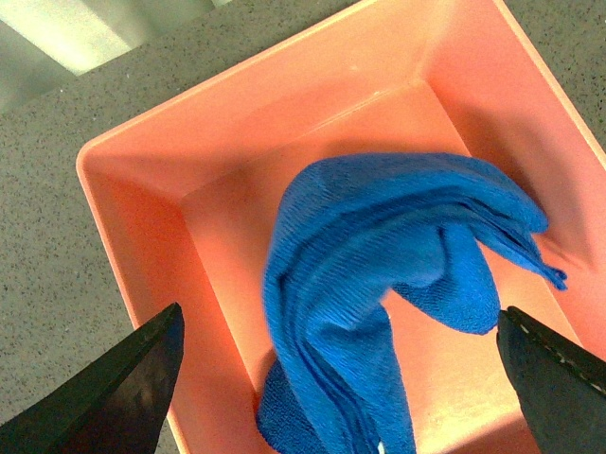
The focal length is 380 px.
Prompt: The bin at pixel x=133, y=228 and the point at x=52, y=372: which of them is farther from the lens?
Response: the point at x=52, y=372

Prompt: is the camera less than 10cm away from the point at x=479, y=173
Write 1 for yes and 0 for no.
Response: 0

Prompt: Depth comparison between the point at x=519, y=170 and the desktop at pixel x=47, y=313: which is farther?
Response: the desktop at pixel x=47, y=313

Prompt: In three-dimensional space, how far apart are the desktop at pixel x=47, y=313 and the bin at pixel x=133, y=228? Roughly is fine.
Response: 15cm

Prompt: Identify whichever of the point at x=119, y=186 and the point at x=72, y=307 lies farther from the camera.
Response: the point at x=72, y=307

